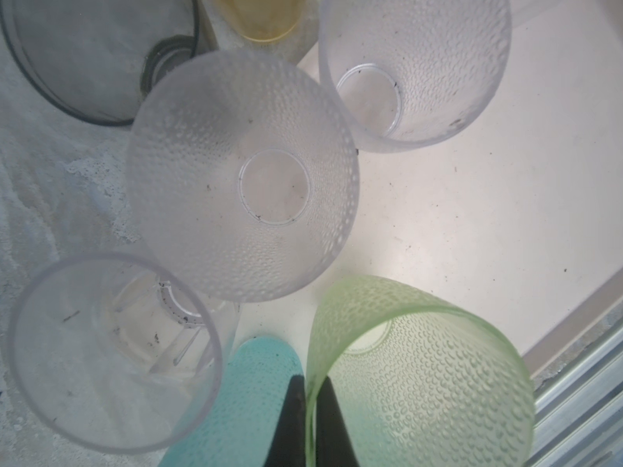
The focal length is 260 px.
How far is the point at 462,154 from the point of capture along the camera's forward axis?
183 millimetres

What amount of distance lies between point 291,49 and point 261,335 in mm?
191

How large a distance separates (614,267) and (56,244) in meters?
0.416

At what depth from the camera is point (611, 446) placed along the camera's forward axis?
8.70 inches

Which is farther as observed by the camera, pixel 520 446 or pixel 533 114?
pixel 533 114

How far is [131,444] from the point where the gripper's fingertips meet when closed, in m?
0.088

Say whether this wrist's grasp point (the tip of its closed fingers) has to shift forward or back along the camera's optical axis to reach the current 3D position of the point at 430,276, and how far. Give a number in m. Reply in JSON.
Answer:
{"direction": "forward", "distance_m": 0.103}

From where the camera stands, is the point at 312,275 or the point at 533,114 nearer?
the point at 312,275

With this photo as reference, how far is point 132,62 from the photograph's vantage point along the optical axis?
0.176m

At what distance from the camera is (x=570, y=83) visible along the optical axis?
0.176 meters

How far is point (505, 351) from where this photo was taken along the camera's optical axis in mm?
88

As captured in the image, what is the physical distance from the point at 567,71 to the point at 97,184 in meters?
0.329

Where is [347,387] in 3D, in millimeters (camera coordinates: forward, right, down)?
(142, 20, 79)

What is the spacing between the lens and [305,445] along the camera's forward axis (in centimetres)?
6.3

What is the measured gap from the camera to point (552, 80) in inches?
6.94

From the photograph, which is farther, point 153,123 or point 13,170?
point 13,170

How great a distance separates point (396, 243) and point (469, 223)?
0.055 meters

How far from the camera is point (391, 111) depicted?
177mm

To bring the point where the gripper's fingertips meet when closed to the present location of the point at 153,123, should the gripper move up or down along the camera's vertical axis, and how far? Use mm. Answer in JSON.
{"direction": "up", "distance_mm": 86}

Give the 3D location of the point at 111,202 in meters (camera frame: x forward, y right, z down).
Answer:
(0.189, -0.142, -0.021)

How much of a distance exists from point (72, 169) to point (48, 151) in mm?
18

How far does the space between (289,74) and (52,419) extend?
0.160 metres

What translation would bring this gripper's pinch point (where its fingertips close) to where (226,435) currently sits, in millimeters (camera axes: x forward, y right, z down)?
(16, -36, 26)

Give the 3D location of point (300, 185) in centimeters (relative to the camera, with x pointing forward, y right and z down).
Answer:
(18.5, -0.7, -3.1)

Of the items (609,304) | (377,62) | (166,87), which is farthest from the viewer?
(609,304)

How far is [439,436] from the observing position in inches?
4.15

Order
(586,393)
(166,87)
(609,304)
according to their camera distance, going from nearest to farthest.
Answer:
(166,87) → (609,304) → (586,393)
